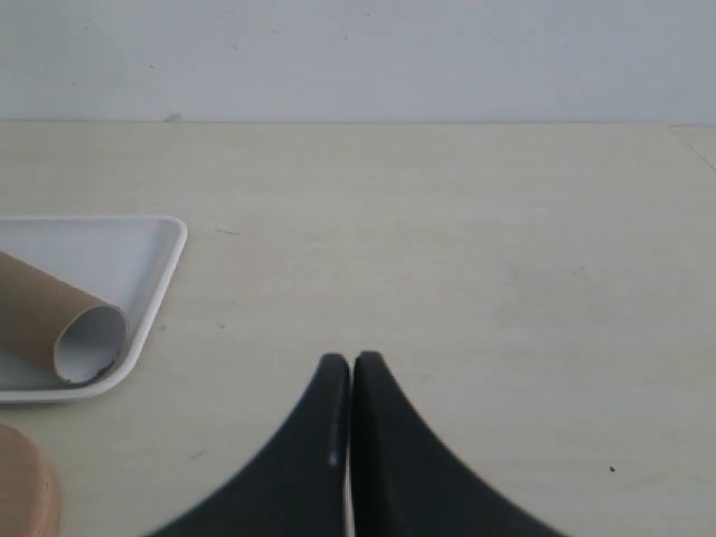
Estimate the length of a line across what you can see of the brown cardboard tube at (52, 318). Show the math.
Real size ≈ 4.9 cm
Edges: (31, 361), (69, 284)
Size in pixels = sqrt((69 - 31)^2 + (361 - 284)^2) = 86 px
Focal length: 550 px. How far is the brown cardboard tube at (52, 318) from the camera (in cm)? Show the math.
Depth = focal length * real size / size in pixels = 550 * 4.9 / 86 = 31.3 cm
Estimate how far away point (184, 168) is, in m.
0.576
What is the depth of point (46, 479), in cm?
26.6
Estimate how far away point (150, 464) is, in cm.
29.5
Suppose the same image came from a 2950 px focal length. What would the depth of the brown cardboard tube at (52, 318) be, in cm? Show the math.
Depth = focal length * real size / size in pixels = 2950 * 4.9 / 86 = 168.1 cm
